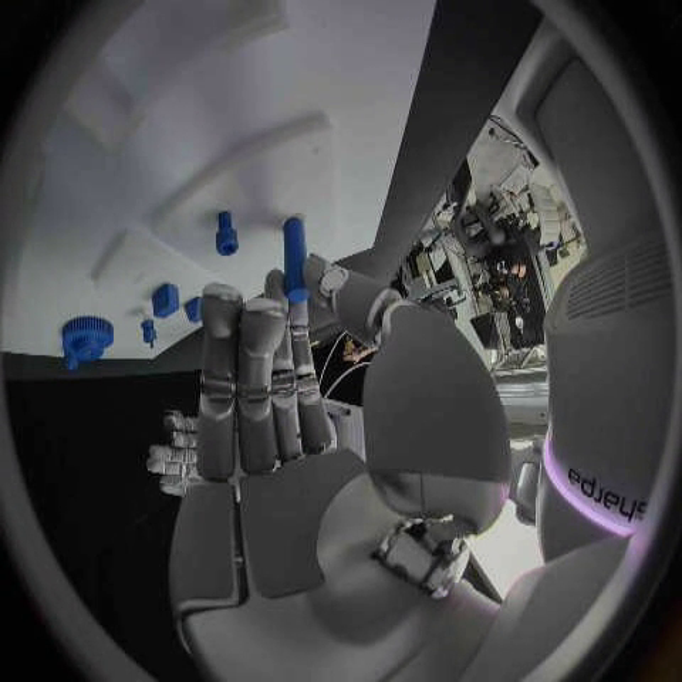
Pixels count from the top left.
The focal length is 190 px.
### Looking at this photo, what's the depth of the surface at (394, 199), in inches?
Depth: 6 inches.

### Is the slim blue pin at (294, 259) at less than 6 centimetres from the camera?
No.

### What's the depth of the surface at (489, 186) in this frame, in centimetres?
The surface at (489, 186) sits about 141 centimetres away.

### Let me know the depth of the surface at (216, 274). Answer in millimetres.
147 millimetres, roughly.

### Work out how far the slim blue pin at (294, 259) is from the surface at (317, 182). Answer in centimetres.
Around 4 centimetres.

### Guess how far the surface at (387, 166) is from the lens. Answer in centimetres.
Depth: 11 centimetres.

